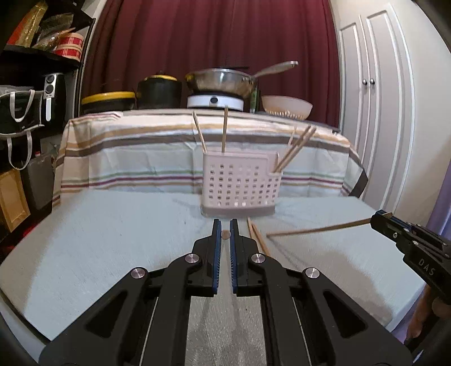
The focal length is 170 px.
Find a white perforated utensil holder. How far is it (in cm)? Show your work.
Position in the image: (241, 186)
Edges: (203, 181), (280, 184)
Apparent span = sqrt((280 - 203)^2 + (184 - 181)^2) = 77 px
Actual span: about 18.0 cm
Distance from the camera = focal length * actual span / apparent span = 170 * 18.0 / 77 = 39.7 cm
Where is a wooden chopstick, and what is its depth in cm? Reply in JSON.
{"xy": [310, 134], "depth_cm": 32.4}
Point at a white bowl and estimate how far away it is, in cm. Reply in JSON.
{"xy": [296, 108], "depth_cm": 60.9}
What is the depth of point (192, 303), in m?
0.178
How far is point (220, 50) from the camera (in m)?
0.879
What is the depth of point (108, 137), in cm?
50.2
